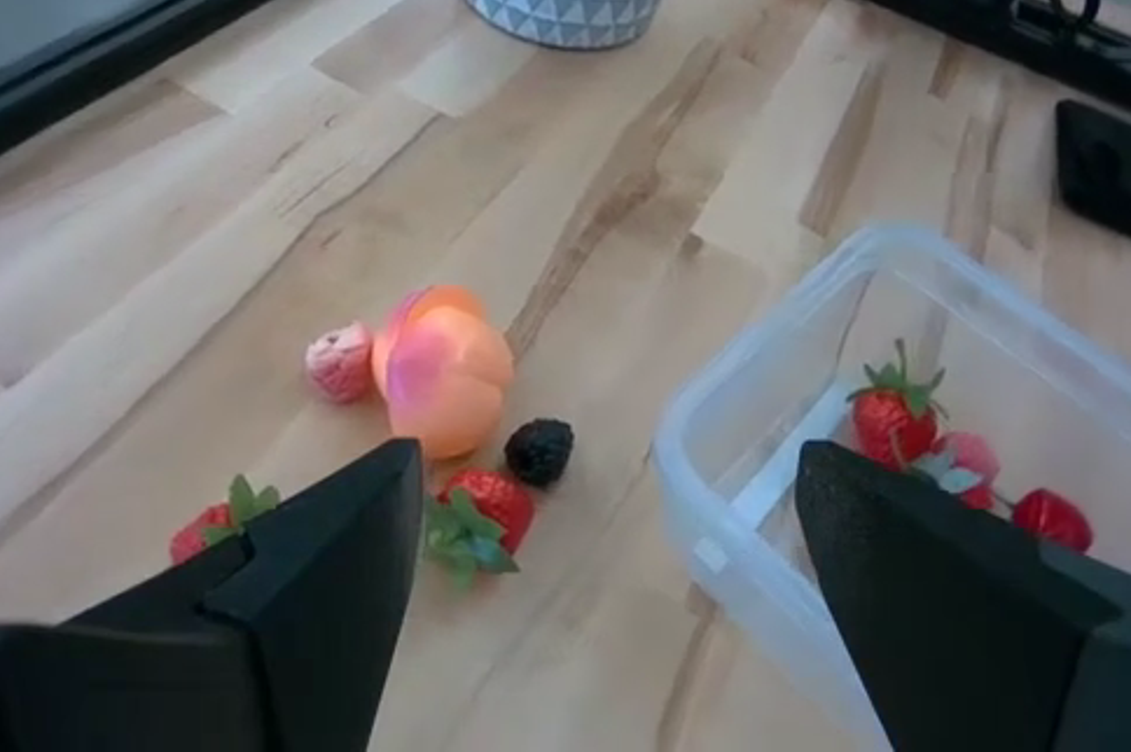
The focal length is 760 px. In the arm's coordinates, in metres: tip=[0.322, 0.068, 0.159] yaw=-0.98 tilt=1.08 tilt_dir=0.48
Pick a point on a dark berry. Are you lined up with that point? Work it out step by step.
Dark berry: pixel (538, 449)
Going straight down, the gripper lands at: (472, 746)
Offset right in the image: about 0.016 m
Offset up in the image: about 0.098 m
Image right, in the arm's axes = (cos(yaw), sin(yaw)) = (cos(-0.98), sin(-0.98)) = (0.557, -0.830)
Image up, in the arm's axes = (-sin(yaw), cos(yaw)) = (0.830, 0.557)
Move = offset right * image right + offset up * image up = 0.016 * (0.557, -0.830) + 0.098 * (0.830, 0.557) = (0.090, 0.041) m
Target = tip + move = (0.322, 0.068) + (0.090, 0.041) = (0.412, 0.109) m
Distance to move = sqrt(0.090^2 + 0.041^2) = 0.099 m
Lined up (within 0.02 m)? 0.099 >= 0.02, so no
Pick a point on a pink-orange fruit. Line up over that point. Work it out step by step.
Pink-orange fruit: pixel (440, 370)
Going straight down, the gripper lands at: (472, 746)
Offset right in the image: about -0.024 m
Offset up in the image: about 0.111 m
Image right, in the arm's axes = (cos(yaw), sin(yaw)) = (cos(-0.98), sin(-0.98)) = (0.557, -0.830)
Image up, in the arm's axes = (-sin(yaw), cos(yaw)) = (0.830, 0.557)
Move = offset right * image right + offset up * image up = -0.024 * (0.557, -0.830) + 0.111 * (0.830, 0.557) = (0.079, 0.082) m
Target = tip + move = (0.322, 0.068) + (0.079, 0.082) = (0.401, 0.150) m
Distance to move = sqrt(0.079^2 + 0.082^2) = 0.114 m
Already lined up (within 0.02 m)? 0.114 >= 0.02, so no
